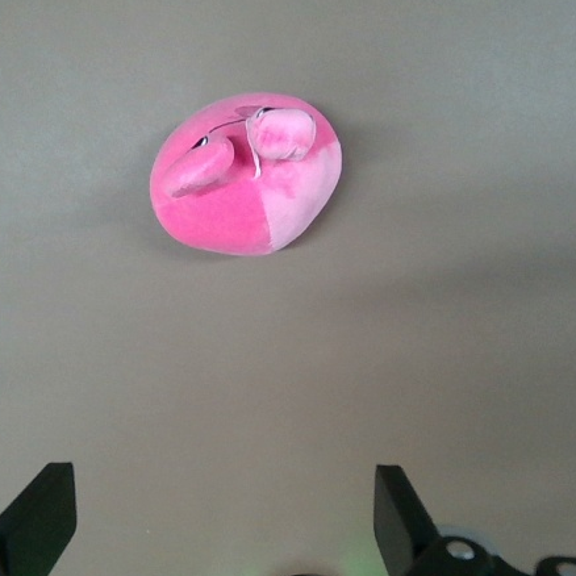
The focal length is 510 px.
how far is the pink toy at x=229, y=208 away from the gripper tips
[inches] 11.4in
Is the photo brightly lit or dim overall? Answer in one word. Dim
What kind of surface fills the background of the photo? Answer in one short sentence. It is a plain, smooth greyish surface.
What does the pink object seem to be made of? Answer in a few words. Soft, plush fabric
